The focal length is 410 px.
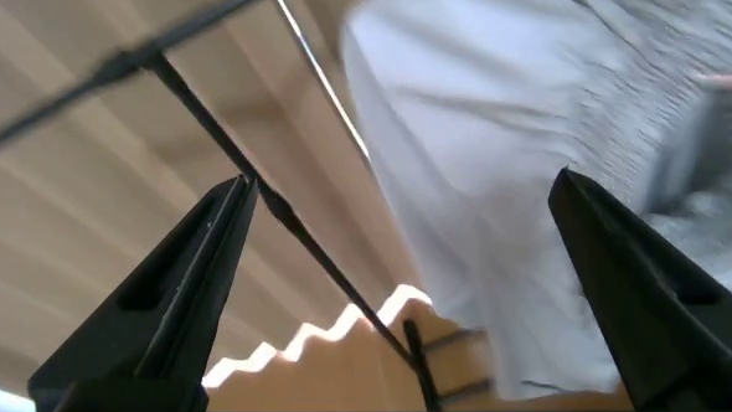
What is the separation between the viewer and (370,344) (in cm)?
133.6

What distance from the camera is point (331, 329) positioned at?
1360 millimetres

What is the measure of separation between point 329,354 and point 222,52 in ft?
3.372

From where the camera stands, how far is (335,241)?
1.080m

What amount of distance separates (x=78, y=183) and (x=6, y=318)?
52.3cm

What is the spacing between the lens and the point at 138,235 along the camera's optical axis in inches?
37.42

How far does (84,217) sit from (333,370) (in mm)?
846

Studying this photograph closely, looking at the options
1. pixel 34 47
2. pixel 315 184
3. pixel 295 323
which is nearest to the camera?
pixel 34 47

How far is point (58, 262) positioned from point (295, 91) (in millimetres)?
712

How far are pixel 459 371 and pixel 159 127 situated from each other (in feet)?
3.278

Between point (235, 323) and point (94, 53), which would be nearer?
point (94, 53)

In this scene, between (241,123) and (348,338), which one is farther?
(348,338)

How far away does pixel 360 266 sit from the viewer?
1165mm

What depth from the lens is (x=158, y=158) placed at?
82.0 cm

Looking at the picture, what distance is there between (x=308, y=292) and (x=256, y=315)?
0.187 m

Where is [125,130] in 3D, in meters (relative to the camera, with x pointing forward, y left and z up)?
(0.770, 0.453, 0.142)

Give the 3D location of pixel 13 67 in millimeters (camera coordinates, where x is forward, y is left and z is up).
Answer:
(666, 576, 226)

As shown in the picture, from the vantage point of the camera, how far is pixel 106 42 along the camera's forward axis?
66.2 centimetres

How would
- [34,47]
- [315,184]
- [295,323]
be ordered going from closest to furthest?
1. [34,47]
2. [315,184]
3. [295,323]

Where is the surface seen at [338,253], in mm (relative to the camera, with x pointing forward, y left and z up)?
(1118, 75, -131)

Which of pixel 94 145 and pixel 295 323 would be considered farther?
pixel 295 323

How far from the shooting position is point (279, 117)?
80.5 cm

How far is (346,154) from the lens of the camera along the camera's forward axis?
0.895 metres
